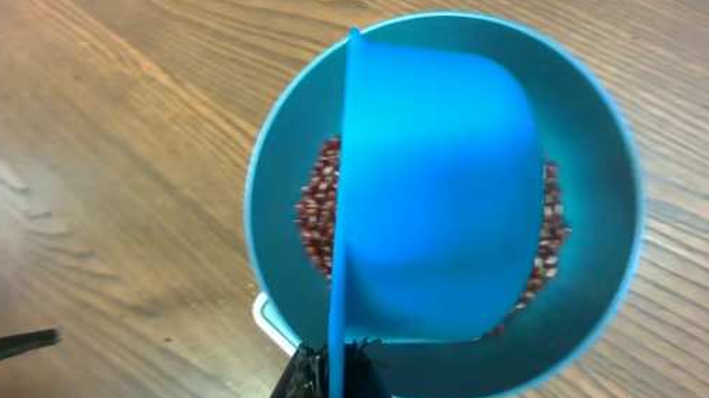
Operator: Say the depth of point (312, 11).
Robot: 33.4 centimetres
Operator: Say the depth of point (96, 311).
Robot: 37.0 centimetres
Operator: Say the depth of point (199, 194).
Robot: 34.9 centimetres
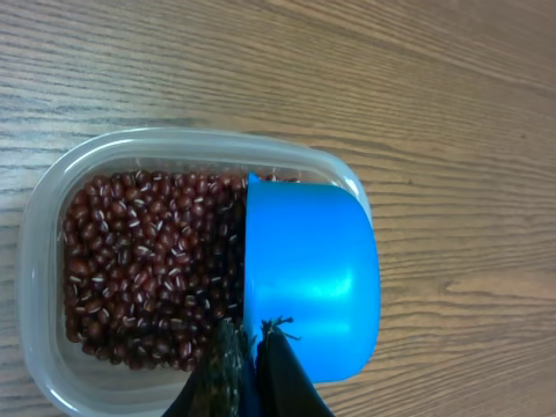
Operator: Say the depth of point (170, 368).
Robot: 16.9 centimetres
Operator: Say the depth of point (386, 119).
Robot: 30.9 centimetres
Operator: Say the depth of point (95, 264).
Robot: 16.5 centimetres
